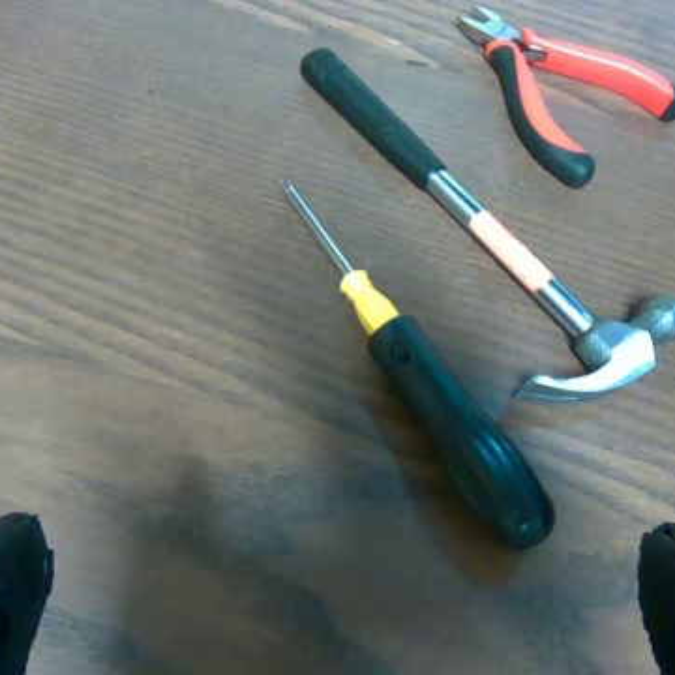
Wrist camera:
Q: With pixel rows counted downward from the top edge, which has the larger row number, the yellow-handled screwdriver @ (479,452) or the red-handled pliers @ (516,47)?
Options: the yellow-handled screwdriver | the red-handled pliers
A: the yellow-handled screwdriver
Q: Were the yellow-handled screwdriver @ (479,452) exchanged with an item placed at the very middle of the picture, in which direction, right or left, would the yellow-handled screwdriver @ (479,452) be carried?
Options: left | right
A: left
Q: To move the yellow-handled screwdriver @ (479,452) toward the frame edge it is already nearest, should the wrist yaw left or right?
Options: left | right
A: left
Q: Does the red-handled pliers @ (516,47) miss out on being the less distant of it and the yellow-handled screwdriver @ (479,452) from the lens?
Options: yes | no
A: yes
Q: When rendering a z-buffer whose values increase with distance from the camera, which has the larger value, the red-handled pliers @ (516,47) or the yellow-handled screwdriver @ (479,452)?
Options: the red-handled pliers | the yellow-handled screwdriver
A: the red-handled pliers
